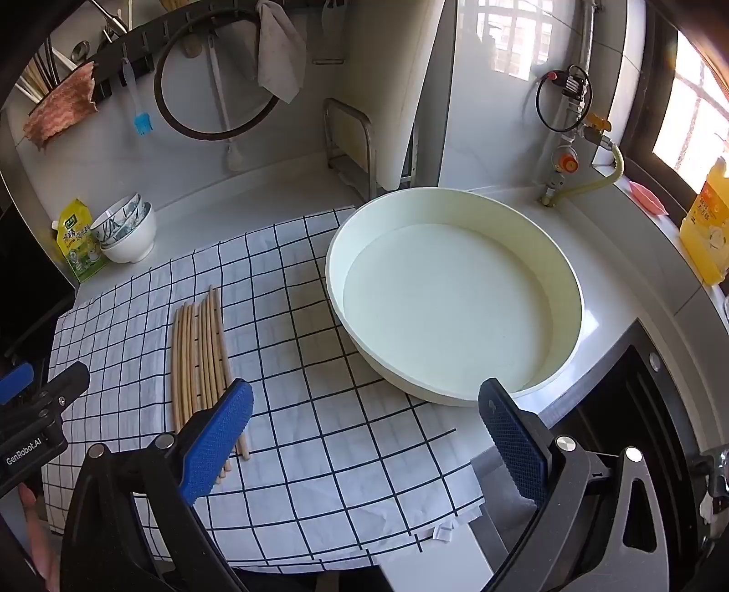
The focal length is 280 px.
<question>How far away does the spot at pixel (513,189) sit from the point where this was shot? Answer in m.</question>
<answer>It's about 0.443 meters away.</answer>
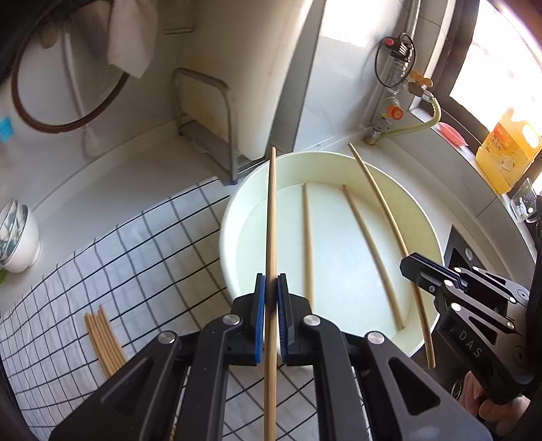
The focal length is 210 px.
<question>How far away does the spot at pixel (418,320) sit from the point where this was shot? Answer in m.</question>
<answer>It's about 0.192 meters away.</answer>
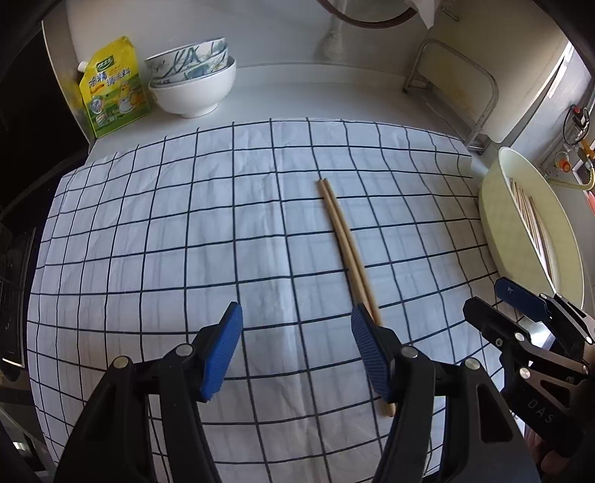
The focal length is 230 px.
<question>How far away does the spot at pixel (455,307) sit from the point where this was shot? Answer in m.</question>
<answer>It's about 0.185 meters away.</answer>
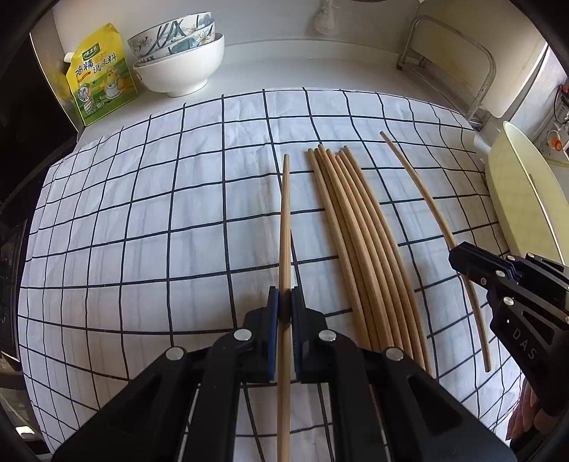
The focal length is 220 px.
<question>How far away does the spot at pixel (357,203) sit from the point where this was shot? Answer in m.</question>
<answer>It's about 0.164 meters away.</answer>
